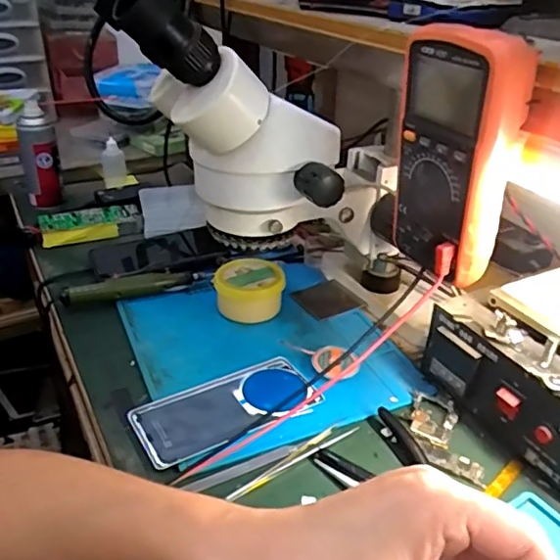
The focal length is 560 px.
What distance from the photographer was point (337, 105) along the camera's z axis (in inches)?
43.14

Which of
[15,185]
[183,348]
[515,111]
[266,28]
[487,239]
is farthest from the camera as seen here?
[15,185]

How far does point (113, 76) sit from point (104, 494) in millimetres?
956

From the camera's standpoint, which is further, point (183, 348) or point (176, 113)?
point (183, 348)

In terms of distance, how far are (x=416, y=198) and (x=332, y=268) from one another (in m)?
0.267

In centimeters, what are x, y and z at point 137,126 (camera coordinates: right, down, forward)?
(-25.6, -27.5, 101.2)

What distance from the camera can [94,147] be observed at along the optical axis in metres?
1.041

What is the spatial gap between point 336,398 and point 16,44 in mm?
1010

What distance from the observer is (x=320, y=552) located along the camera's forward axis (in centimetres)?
22.1

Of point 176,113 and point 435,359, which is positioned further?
point 435,359

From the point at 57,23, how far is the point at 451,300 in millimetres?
1071

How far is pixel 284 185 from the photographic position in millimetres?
480

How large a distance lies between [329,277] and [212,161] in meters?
0.289

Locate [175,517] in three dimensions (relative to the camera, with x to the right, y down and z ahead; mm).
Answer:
(-49, 112, 265)

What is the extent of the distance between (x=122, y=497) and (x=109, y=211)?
60.0 centimetres

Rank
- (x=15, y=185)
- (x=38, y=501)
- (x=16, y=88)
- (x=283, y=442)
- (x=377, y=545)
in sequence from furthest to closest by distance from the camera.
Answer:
(x=16, y=88), (x=15, y=185), (x=283, y=442), (x=38, y=501), (x=377, y=545)

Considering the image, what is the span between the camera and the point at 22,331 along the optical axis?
1.022m

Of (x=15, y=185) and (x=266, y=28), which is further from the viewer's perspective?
(x=15, y=185)

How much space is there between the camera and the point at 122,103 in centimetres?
102.7

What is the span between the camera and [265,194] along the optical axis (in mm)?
488

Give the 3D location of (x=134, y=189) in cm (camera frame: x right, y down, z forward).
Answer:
(-22.3, -13.9, 86.3)

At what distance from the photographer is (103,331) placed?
60.8cm

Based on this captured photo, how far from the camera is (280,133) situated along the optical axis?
1.464ft
